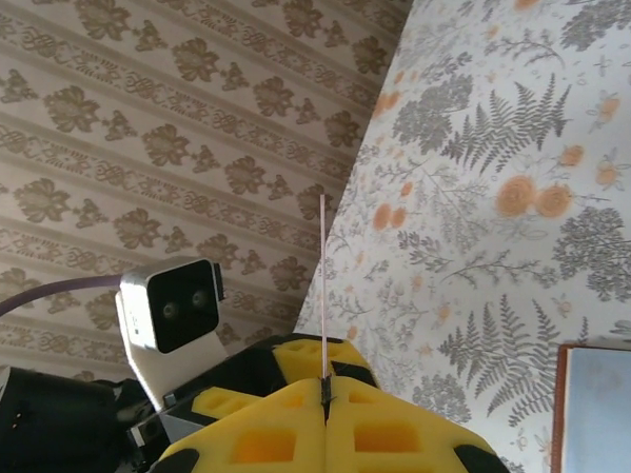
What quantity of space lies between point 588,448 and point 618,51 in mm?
302

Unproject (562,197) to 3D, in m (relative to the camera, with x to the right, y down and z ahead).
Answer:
(0.202, -0.032, 0.332)

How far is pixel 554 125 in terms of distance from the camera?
360 mm

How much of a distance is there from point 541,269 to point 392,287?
0.198 m

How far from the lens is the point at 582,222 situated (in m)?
0.310

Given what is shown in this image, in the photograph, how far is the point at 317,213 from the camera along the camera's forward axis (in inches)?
30.11

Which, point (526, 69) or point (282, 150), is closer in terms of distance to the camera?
point (526, 69)

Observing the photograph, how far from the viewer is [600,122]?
1.053ft

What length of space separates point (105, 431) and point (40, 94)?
54.3 centimetres

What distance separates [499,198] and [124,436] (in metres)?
0.362

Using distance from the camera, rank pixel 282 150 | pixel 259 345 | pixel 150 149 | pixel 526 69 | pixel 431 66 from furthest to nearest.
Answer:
1. pixel 282 150
2. pixel 150 149
3. pixel 431 66
4. pixel 526 69
5. pixel 259 345

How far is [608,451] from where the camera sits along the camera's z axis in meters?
0.249

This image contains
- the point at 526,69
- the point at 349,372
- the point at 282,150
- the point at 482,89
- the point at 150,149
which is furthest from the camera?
the point at 282,150

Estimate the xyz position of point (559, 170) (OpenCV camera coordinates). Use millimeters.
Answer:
(206, -56, 342)

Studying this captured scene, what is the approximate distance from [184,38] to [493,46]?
449 mm

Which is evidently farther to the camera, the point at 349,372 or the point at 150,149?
the point at 150,149

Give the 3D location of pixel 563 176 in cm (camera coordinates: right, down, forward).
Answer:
(20.6, -5.0, 33.7)

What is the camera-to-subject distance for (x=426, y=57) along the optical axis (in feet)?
1.958

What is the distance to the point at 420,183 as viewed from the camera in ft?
1.688

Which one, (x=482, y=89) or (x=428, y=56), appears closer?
(x=482, y=89)

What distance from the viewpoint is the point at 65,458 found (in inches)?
8.54

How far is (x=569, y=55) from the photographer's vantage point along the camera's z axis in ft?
1.207

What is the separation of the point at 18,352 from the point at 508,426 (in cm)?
67.7
